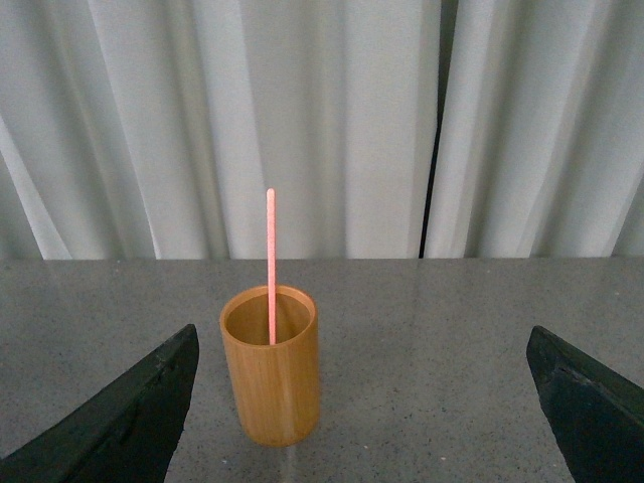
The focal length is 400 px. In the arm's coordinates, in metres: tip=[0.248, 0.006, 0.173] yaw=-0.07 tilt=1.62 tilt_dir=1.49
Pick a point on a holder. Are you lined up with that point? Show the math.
Holder: at (272, 367)
Spot straight below the gripper: below the picture
Error right in the picture ~ -0.052 m
Error up in the picture ~ 0.155 m
Picture right, in the arm's axes = (cos(yaw), sin(yaw)) = (cos(-0.07), sin(-0.07)) = (0.998, -0.070)
Picture up, in the arm's axes = (-sin(yaw), cos(yaw)) = (0.070, 0.998)
Move = error right * picture right + error up * picture up = -0.052 * (0.998, -0.070) + 0.155 * (0.070, 0.998) = (-0.041, 0.158) m
Target = tip + move = (0.248, 0.006) + (-0.041, 0.158) = (0.207, 0.164) m
Distance to move = sqrt((-0.041)**2 + 0.158**2) = 0.163 m
Lined up (within 0.02 m)? 0.163 >= 0.02, so no
